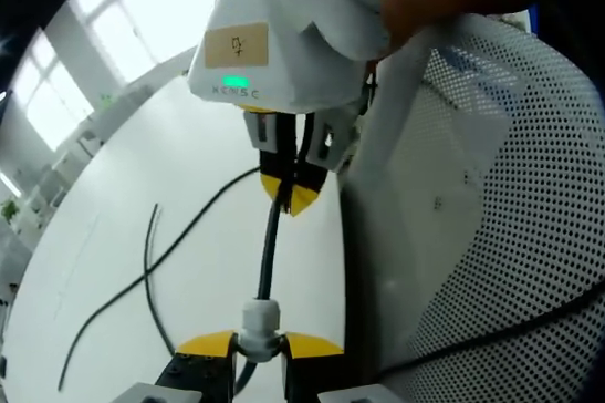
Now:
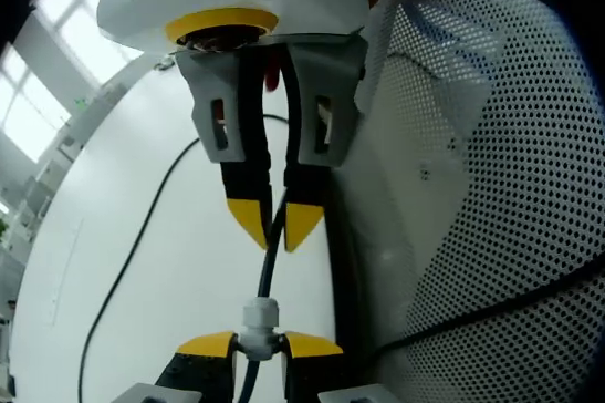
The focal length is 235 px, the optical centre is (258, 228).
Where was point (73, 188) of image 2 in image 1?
[90, 183]
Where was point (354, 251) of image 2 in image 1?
[366, 276]
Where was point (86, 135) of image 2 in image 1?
[108, 132]
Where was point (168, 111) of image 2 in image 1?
[193, 119]
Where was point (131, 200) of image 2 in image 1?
[149, 203]
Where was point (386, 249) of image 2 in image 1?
[393, 276]
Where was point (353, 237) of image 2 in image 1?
[366, 262]
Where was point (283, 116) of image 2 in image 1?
hidden
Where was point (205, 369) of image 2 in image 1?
on the gripper
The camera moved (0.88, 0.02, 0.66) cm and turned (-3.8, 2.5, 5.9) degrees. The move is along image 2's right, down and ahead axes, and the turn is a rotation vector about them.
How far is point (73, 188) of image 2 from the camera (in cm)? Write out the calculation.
In image 1: (90, 183)
Lens distortion: too large to triangulate
Depth: about 69.0 cm
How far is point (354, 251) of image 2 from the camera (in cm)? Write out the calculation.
In image 1: (366, 276)
Lens distortion: too large to triangulate
Depth: about 20.9 cm
